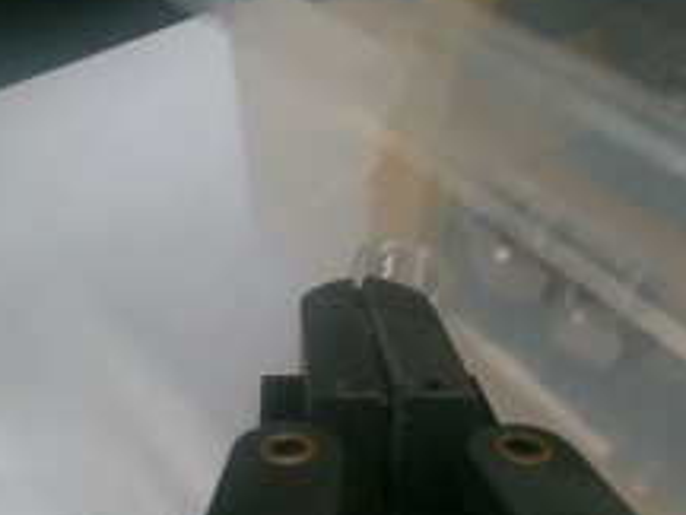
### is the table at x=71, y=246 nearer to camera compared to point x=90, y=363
no

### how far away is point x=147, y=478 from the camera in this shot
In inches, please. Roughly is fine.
10 in

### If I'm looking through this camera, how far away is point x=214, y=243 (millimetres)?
337 mm

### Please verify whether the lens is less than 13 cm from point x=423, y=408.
yes

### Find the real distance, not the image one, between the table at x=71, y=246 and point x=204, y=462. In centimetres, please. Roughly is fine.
14 cm

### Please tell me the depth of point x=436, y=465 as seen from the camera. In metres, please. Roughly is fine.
0.08 m

